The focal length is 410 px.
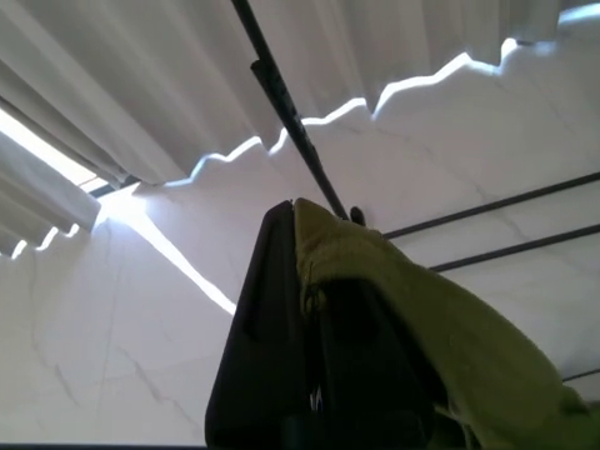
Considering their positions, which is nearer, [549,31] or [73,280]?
[549,31]

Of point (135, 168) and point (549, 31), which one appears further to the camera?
point (135, 168)

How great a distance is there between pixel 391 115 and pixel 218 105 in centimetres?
62.7

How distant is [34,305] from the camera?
5.289 feet

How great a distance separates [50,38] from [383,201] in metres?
1.120

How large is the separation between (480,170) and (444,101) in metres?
0.314

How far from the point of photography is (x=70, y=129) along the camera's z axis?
145.1cm

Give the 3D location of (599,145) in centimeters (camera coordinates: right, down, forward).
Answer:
(80.1, -21.4, 116.6)

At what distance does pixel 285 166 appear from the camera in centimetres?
152.3

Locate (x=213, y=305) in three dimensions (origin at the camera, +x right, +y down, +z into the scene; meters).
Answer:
(-0.286, 0.265, 1.314)

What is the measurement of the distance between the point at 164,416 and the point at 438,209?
39.99 inches

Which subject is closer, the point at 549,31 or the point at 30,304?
the point at 549,31

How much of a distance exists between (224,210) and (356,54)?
710 millimetres

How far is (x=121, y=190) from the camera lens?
5.851 feet

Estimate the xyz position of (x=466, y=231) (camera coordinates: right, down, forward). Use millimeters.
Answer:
(456, 19, 1164)

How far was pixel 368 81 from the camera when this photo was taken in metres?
1.447

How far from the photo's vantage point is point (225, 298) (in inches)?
51.62

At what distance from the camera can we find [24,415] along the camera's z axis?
1344mm

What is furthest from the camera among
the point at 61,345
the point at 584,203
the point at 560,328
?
the point at 61,345

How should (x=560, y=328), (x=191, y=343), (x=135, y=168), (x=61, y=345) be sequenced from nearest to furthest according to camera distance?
(x=560, y=328) → (x=191, y=343) → (x=61, y=345) → (x=135, y=168)

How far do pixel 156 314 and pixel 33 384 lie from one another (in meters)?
0.562

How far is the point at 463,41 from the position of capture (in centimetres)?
141.1

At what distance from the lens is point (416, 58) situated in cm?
143.2
